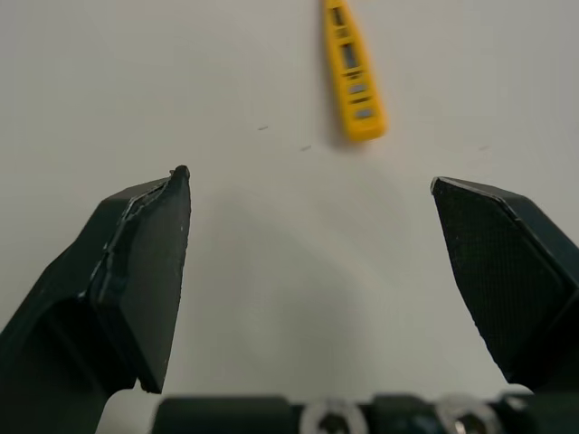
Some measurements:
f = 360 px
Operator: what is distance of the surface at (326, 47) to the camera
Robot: Roughly 7.2 inches.
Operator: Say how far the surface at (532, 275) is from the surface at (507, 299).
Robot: Roughly 0.4 inches.
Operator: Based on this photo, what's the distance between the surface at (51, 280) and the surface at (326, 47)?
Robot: Roughly 6.7 inches.
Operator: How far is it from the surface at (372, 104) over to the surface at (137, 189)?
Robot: Roughly 4.6 inches.
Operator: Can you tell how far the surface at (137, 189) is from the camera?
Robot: Roughly 3.0 inches.
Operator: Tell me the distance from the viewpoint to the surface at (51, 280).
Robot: Roughly 2.2 inches.
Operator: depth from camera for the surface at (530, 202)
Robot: Roughly 2.8 inches.
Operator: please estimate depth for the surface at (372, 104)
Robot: Roughly 6.3 inches.
